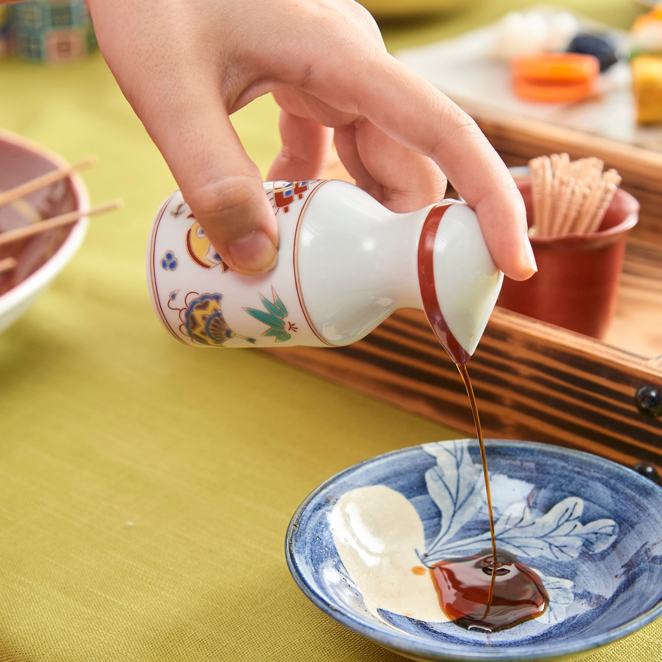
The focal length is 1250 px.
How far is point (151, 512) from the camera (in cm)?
36.8
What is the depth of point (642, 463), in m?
0.36
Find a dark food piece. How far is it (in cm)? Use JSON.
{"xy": [595, 48], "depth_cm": 65.4}
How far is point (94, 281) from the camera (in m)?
0.50
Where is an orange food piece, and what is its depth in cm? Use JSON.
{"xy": [554, 76], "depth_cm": 61.9}
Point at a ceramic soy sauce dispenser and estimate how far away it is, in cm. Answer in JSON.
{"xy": [327, 272], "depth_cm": 31.4}
